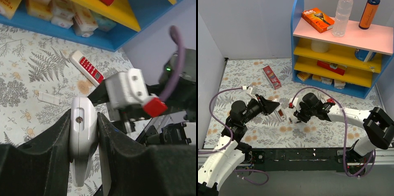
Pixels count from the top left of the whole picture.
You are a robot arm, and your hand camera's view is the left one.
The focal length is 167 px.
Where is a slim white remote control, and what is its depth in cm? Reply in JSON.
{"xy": [80, 132], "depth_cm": 11.2}
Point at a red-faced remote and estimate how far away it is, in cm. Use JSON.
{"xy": [86, 68], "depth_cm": 51.5}
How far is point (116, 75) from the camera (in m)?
0.20
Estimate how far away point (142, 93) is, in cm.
19.7
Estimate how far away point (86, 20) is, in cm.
53.0
